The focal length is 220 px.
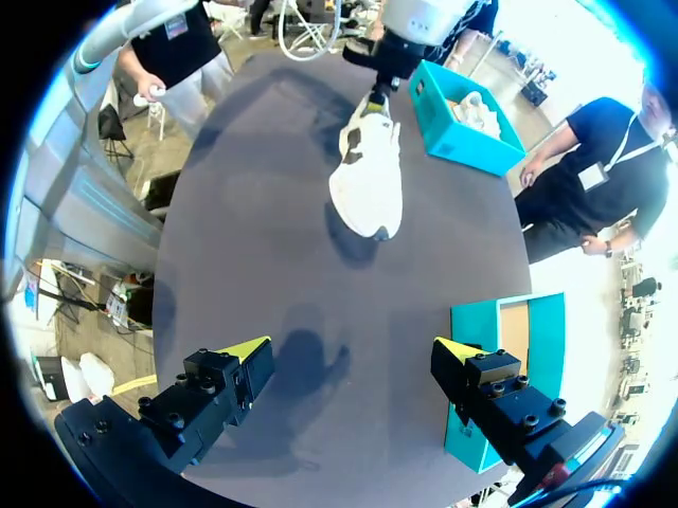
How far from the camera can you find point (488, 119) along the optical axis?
51.6 centimetres

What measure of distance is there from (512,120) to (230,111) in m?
3.221

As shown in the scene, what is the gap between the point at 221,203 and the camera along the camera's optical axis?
0.404m

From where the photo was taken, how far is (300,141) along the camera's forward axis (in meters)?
0.477

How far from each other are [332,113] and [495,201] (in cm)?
54.0

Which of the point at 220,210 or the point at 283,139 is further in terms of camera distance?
the point at 283,139

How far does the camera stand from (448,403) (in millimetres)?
392

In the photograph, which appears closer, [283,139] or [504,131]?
[283,139]

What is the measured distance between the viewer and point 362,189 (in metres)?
0.295

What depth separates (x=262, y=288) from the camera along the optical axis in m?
0.384

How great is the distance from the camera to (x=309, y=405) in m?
0.347

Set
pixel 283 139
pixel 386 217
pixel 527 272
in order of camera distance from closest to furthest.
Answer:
pixel 386 217 < pixel 283 139 < pixel 527 272

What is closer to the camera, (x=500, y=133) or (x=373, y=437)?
(x=373, y=437)

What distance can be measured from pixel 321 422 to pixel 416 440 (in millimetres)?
221

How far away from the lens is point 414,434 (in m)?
0.362

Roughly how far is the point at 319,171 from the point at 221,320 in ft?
1.211

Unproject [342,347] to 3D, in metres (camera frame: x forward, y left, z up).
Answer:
(0.387, 0.020, -0.161)

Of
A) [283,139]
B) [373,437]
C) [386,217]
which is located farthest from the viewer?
[283,139]

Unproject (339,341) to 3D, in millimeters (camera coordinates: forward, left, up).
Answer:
(389, 26, -149)

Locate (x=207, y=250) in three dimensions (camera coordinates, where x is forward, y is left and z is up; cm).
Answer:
(37.6, 29.3, 2.0)

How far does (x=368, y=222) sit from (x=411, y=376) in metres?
0.317

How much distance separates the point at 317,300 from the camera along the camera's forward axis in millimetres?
400

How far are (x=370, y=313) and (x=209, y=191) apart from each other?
43.6 cm
